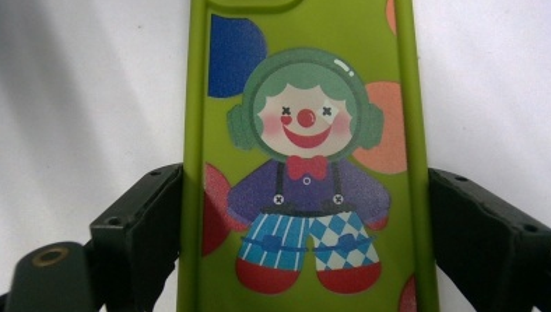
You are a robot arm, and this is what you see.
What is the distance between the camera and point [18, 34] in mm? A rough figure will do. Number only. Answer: 112
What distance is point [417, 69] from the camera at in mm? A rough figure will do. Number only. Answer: 89
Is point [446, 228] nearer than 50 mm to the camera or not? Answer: No
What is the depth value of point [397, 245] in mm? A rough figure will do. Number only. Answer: 79
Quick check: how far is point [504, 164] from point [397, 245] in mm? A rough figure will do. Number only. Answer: 58
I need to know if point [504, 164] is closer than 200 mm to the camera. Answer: Yes
